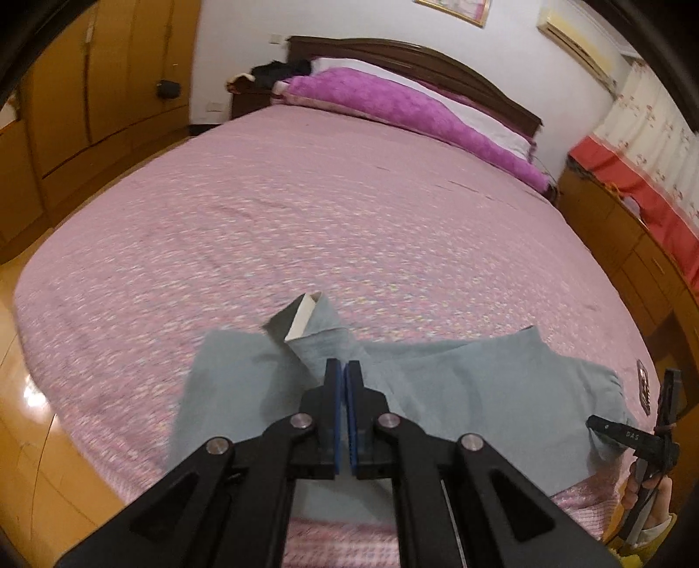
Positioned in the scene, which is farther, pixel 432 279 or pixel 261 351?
pixel 432 279

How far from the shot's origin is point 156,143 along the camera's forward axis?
1.48 metres

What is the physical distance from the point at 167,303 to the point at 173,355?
0.06m

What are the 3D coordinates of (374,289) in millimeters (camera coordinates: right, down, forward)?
(39, -9, 294)

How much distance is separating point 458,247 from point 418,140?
910mm

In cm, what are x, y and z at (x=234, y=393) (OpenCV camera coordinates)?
(-8.0, 7.3, 18.6)

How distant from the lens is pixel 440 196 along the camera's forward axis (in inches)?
21.98

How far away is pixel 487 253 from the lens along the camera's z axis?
16.44 inches

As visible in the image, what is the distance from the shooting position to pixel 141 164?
4.666 ft

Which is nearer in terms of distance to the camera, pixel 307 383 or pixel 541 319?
pixel 307 383

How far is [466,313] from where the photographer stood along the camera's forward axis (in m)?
0.30

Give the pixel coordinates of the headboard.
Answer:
(415, 57)

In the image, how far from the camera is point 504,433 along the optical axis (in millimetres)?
198

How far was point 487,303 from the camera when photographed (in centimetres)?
32.2

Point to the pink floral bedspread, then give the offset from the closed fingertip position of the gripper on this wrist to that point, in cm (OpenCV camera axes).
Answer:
(328, 209), offset (-1.6, -17.0, 26.9)

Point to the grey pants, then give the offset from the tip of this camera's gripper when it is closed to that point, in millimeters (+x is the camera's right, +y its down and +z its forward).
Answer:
(480,385), offset (141, 52, 100)

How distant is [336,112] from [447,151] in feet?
2.07

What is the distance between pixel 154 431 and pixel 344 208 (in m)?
0.39

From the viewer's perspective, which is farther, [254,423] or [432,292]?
[432,292]

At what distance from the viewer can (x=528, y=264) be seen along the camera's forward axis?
441 mm
